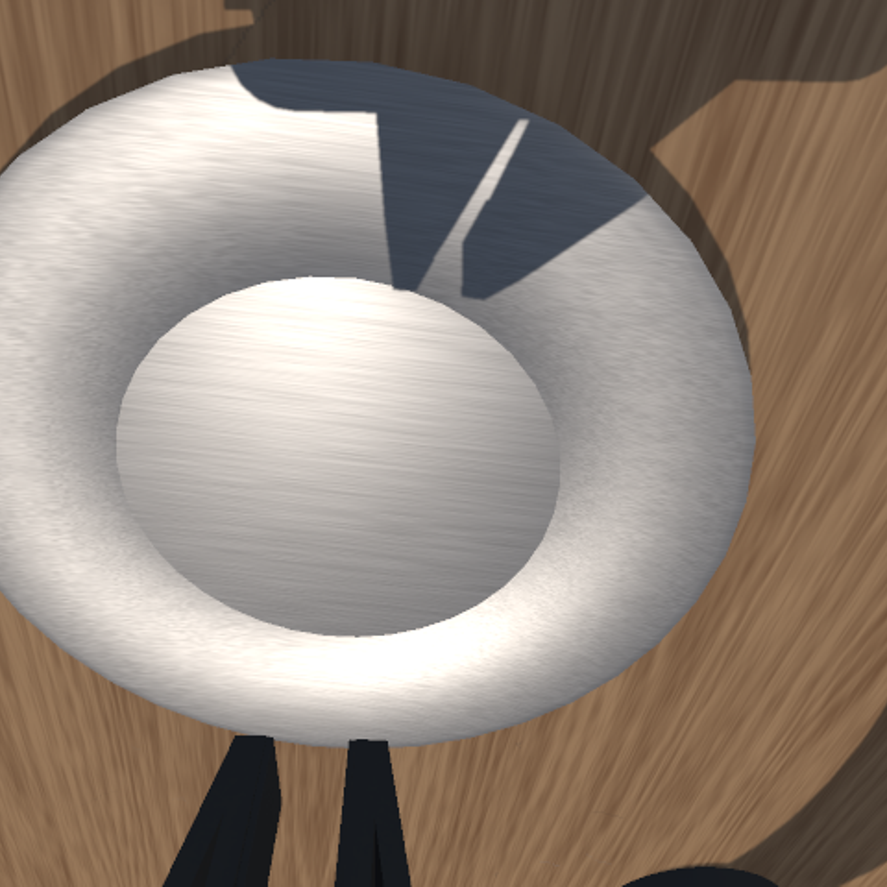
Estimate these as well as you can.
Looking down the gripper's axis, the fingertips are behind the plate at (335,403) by 4.2 inches.
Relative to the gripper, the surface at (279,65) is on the left.
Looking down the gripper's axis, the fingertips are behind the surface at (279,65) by 3.7 inches.
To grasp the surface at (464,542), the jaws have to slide right.
